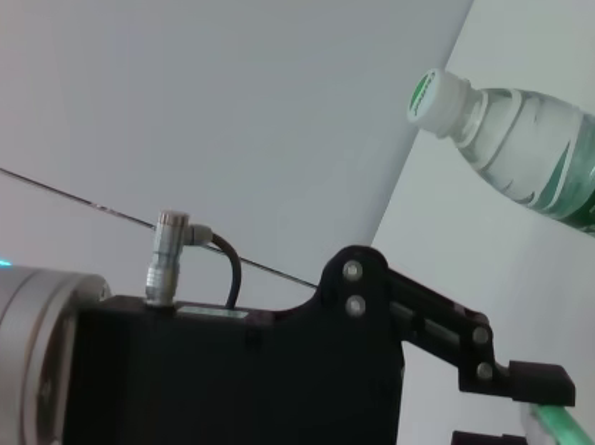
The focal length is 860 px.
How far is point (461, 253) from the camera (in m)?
0.724
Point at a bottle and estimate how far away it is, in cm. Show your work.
Pixel: (547, 153)
Endpoints: (541, 213), (590, 116)
Span in pixels = sqrt((590 - 541)**2 + (213 - 116)**2) = 109 px
Actual span ~ 5.6 cm
Distance = focal length * actual span / span in pixels = 860 * 5.6 / 109 = 44.2 cm
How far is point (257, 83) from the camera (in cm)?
88.2
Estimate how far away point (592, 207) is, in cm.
44.2
